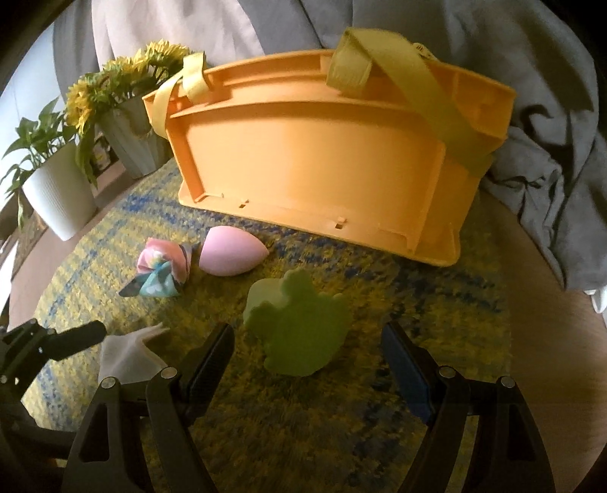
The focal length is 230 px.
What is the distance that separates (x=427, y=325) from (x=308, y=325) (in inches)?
3.22

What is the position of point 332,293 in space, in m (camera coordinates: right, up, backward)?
(0.018, -0.022, -0.157)

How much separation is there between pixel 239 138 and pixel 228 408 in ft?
0.61

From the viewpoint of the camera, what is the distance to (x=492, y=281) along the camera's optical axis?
148 mm

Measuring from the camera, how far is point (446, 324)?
13.3cm

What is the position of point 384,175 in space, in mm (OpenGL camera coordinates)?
(51, 54, -137)

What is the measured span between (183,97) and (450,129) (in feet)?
0.61

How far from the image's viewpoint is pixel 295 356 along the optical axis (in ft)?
0.36

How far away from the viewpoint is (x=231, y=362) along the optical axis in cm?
13.0

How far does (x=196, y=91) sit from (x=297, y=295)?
15.2cm

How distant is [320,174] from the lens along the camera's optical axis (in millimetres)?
157

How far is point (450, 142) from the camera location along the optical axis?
0.09 m

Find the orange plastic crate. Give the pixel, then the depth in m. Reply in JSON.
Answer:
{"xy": [323, 163], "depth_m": 0.149}

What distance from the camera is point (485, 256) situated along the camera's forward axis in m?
0.17

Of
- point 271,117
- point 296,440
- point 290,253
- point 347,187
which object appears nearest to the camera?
point 296,440

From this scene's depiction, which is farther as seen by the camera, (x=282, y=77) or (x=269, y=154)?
(x=269, y=154)

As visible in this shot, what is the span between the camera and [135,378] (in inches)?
4.06

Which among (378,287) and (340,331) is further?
(378,287)

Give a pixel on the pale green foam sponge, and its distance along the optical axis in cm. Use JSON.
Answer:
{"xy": [298, 326], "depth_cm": 11.3}
